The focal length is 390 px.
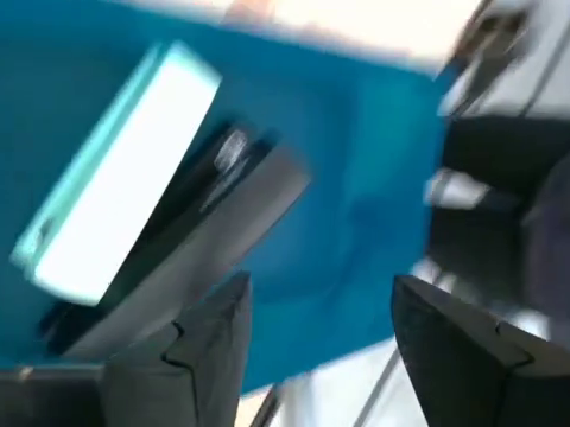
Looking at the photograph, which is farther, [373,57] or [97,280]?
[373,57]

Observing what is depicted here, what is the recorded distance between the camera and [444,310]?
8.0cm

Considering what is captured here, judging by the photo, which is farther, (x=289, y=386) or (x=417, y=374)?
(x=289, y=386)

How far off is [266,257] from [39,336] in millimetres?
141

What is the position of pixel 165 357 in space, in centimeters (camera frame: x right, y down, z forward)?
(-1.9, 2.3, 6.1)

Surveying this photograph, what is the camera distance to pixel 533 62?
1.99m

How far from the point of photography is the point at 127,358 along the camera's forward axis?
0.199ft

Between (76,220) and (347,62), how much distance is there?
15.6 centimetres

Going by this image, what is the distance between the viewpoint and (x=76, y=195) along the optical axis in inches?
6.03

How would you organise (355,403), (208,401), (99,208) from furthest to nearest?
(355,403), (99,208), (208,401)

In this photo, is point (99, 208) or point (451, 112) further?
point (451, 112)

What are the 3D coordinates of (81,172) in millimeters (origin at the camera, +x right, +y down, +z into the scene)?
(-87, -17, 163)

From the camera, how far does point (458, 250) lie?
0.81 metres

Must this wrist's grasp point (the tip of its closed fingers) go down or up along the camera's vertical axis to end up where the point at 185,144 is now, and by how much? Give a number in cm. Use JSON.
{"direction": "up", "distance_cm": 5.1}

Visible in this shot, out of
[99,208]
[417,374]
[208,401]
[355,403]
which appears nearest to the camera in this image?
[208,401]

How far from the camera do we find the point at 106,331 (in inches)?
6.60

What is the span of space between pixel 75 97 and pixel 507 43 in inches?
12.41

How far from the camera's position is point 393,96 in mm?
259

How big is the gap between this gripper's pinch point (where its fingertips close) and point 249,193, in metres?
0.08

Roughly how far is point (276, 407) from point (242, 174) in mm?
224

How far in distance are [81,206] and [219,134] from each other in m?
0.10

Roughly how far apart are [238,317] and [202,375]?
2.3 cm

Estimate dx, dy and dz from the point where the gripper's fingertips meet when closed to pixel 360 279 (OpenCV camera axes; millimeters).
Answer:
(49, 31, 188)

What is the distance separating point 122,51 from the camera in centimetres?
18.8

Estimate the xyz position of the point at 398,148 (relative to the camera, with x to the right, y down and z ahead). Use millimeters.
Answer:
(77, -44, 264)

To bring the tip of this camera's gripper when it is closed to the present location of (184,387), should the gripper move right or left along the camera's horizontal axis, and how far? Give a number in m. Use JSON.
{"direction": "left", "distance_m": 0.024}

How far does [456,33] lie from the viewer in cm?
33.6
